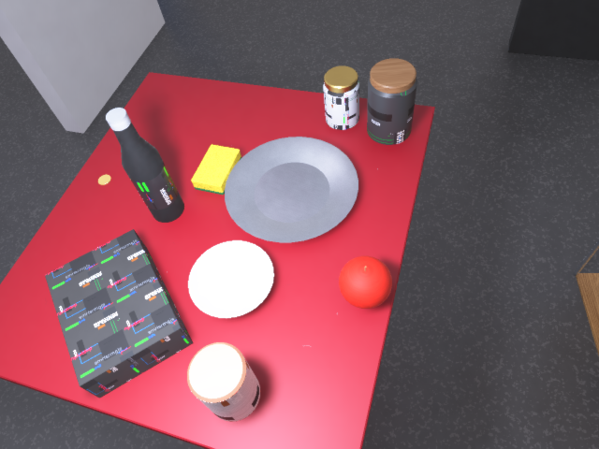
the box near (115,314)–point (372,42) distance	2.11 m
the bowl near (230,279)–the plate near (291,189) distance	0.20 m
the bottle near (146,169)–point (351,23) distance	2.09 m
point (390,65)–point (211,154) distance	0.36 m
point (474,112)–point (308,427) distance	1.78 m
